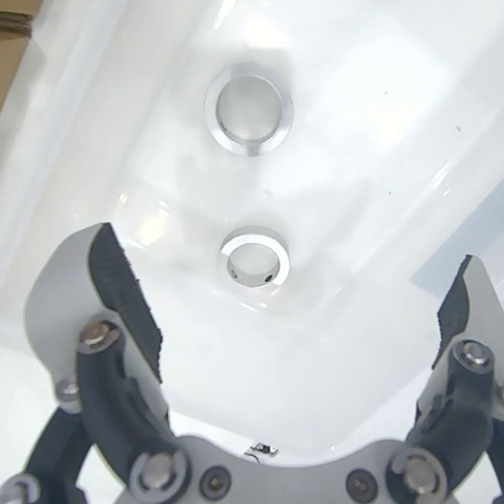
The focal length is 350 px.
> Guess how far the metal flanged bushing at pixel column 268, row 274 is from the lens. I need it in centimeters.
approx. 24.0 centimeters
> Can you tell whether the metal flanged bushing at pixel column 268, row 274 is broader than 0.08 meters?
no
